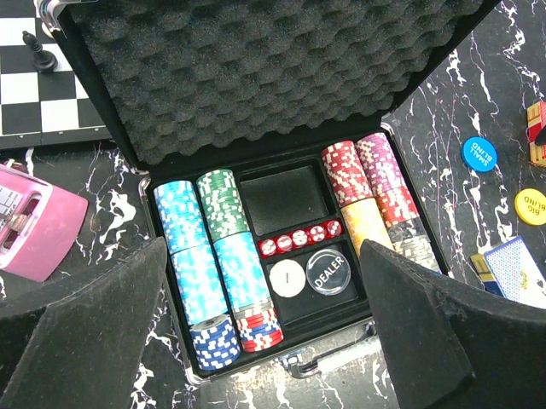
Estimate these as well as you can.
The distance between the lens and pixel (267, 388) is 33.9 cm.
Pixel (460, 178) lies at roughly 44.1 cm from the camera.
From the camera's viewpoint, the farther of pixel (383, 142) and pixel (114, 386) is pixel (383, 142).
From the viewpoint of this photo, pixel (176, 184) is 32.7 cm away.
